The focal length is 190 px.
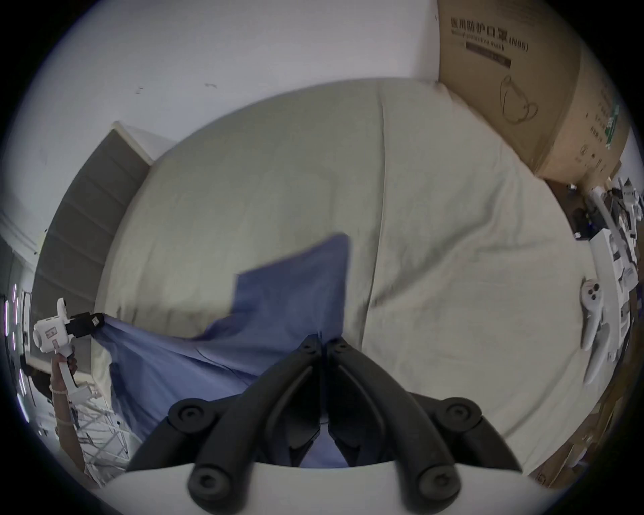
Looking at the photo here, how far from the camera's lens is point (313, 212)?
0.28 m

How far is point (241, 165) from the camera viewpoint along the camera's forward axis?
375 mm

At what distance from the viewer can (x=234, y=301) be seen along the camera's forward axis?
0.25 meters

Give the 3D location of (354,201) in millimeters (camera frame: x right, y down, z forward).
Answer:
(47, -83, 268)

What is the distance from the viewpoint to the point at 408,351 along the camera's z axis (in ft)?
0.59

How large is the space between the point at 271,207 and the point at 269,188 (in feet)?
0.15

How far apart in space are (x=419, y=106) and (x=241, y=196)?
0.50 meters

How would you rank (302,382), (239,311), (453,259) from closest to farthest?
(302,382) < (453,259) < (239,311)

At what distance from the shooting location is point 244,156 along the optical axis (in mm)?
390

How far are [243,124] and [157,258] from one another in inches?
19.04

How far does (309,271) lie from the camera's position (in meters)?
0.23

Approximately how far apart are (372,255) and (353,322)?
8.4 centimetres

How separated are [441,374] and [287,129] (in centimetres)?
55.1

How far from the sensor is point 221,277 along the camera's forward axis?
26.8cm

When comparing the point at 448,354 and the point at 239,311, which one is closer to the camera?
the point at 448,354

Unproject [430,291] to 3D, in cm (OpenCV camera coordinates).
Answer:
(12.8, 3.9, 19.9)

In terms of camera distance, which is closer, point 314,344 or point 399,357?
point 314,344

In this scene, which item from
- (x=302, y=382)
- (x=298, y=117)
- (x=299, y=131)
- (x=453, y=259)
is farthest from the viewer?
(x=298, y=117)

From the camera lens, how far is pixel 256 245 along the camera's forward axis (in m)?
0.28

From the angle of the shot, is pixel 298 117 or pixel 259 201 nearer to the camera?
pixel 259 201

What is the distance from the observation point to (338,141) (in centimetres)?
33.6

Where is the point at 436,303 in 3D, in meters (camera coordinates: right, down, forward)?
(0.134, 0.053, 0.192)

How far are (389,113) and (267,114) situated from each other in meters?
0.38
